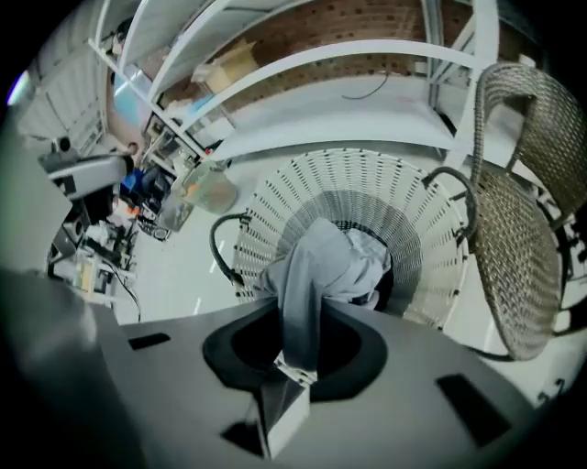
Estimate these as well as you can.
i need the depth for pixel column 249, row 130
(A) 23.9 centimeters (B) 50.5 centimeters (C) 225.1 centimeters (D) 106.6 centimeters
(D) 106.6 centimeters

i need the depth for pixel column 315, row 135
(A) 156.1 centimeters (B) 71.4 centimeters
(B) 71.4 centimeters

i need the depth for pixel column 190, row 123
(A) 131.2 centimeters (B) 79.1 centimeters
(B) 79.1 centimeters

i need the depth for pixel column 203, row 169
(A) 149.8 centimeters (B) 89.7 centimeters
(B) 89.7 centimeters

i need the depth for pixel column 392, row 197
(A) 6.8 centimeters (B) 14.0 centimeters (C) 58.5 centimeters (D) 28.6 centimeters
(D) 28.6 centimeters

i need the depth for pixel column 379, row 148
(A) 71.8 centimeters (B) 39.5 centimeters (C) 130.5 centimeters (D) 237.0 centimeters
(A) 71.8 centimeters

